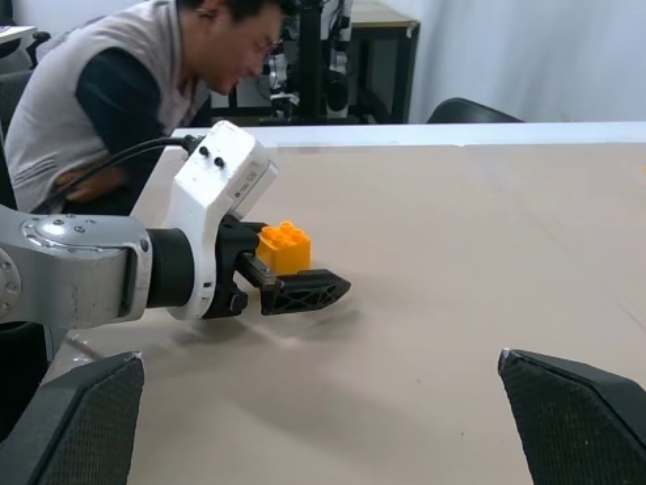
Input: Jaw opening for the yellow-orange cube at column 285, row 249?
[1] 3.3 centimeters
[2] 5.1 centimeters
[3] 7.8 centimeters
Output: [1]
